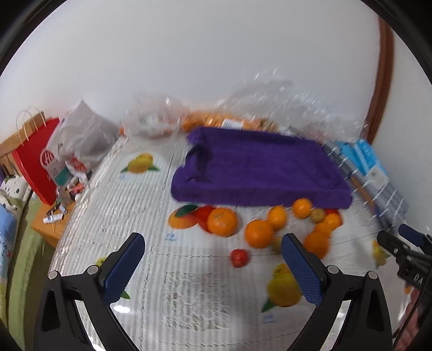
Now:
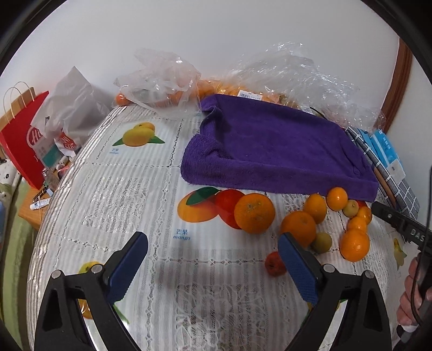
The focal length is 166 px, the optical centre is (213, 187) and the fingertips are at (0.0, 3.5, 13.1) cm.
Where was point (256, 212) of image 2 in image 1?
[220, 221]
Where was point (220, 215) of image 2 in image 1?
[199, 224]
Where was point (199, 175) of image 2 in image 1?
[183, 196]
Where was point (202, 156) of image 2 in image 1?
[184, 182]
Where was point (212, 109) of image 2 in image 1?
[195, 143]
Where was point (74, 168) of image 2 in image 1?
[89, 189]
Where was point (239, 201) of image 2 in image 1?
[210, 214]
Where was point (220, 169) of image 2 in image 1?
[198, 191]
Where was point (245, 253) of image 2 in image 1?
[215, 250]
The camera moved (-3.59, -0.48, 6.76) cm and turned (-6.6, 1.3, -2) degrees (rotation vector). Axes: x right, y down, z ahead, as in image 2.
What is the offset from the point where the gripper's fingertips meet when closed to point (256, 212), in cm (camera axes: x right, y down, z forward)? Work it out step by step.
In image 1: (220, 221)
Lens distortion: small
Without the rotation = (220, 221) rotated by (6.6, -1.3, 2) degrees = (215, 202)
Disparity in x = 215 - 256 = -41 px
Pixels from centre = 215 - 213 = 2 px
Depth = (focal length × move right - pixels from centre × move ahead) / disparity = (166 × (-3.59) - 2 × 6.76) / (-41) = (-595.94 - 13.52) / (-41) = -609.46 / (-41) = 14.9 cm
Right of the camera ≈ 4.0 cm
Down from the camera ≈ 2.3 cm
From the fingertips = (right, down, depth) - fingertips = (4.0, 2.3, 14.9) - (0.0, 3.5, 13.1) = (4.0, -1.2, 1.8) cm
If I closed now, would that point be between the fingertips? no
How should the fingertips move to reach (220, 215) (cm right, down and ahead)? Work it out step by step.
In image 1: (199, 224)
Lens distortion: too large to triangulate
Depth ≈ 17.6 cm
Right of the camera = (x - centre x) × depth / focal length = (220 - 213) × 17.6 / 166 = 0.7 cm
Down from the camera = (y - centre y) × depth / focal length = (215 - 187) × 17.6 / 166 = 3.0 cm
From the fingertips = (right, down, depth) - fingertips = (0.7, 3.0, 17.6) - (0.0, 3.5, 13.1) = (0.7, -0.5, 4.5) cm
If I closed now, would that point be between the fingertips? no
